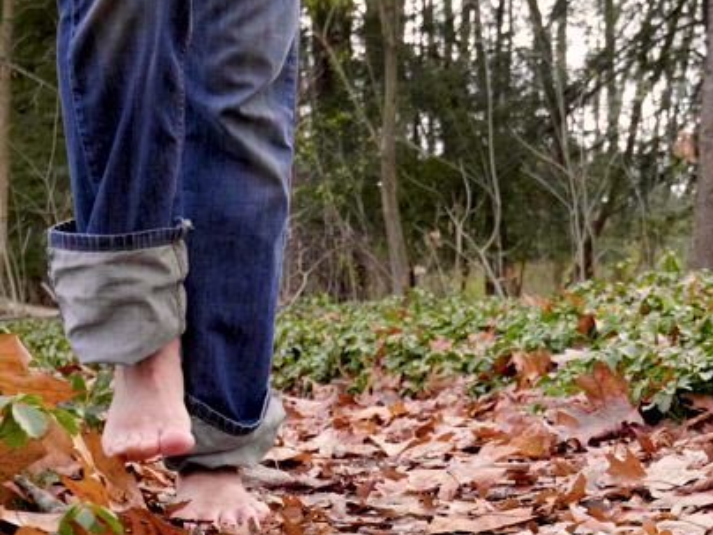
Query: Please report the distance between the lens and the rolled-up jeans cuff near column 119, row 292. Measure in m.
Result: The rolled-up jeans cuff near column 119, row 292 sits about 1.877 meters away.
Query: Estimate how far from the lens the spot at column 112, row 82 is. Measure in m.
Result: Around 1.853 meters.
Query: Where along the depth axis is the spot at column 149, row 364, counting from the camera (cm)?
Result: It's about 191.9 centimeters away.
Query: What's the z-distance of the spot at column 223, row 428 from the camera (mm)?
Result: Maybe 2133 millimeters.
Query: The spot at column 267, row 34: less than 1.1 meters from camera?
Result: no
